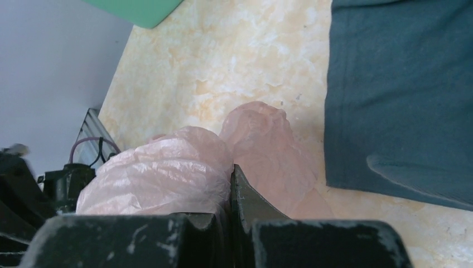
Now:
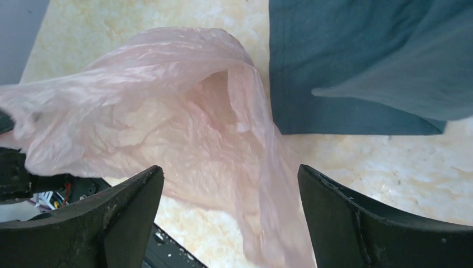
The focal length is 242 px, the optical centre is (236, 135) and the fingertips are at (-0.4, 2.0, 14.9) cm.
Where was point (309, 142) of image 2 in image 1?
[370, 202]
